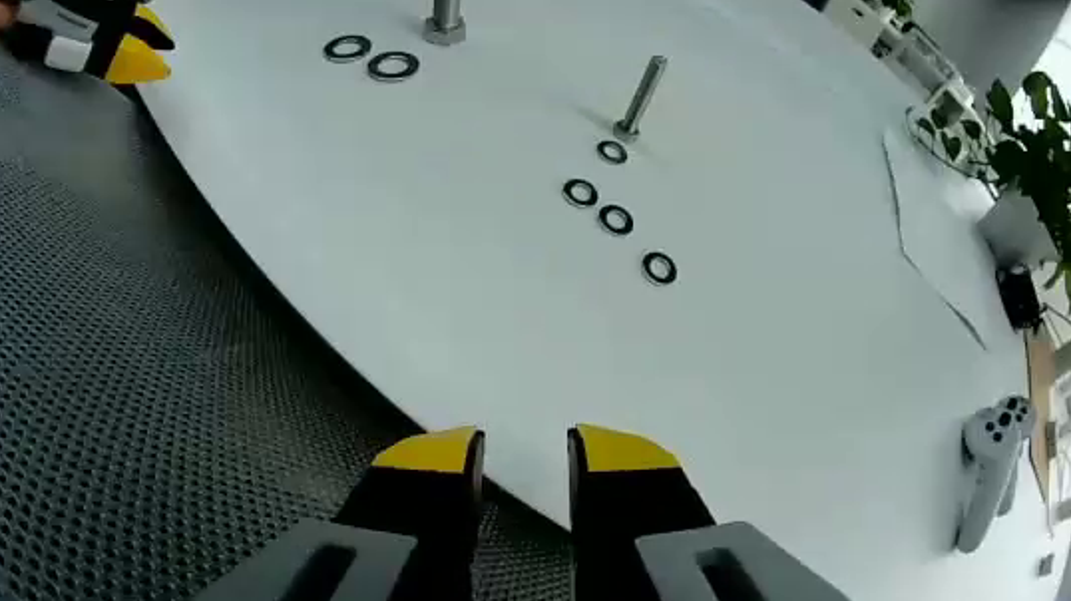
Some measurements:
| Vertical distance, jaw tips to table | 3.3 cm |
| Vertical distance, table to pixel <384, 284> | 0.0 cm |
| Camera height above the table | 16.7 cm |
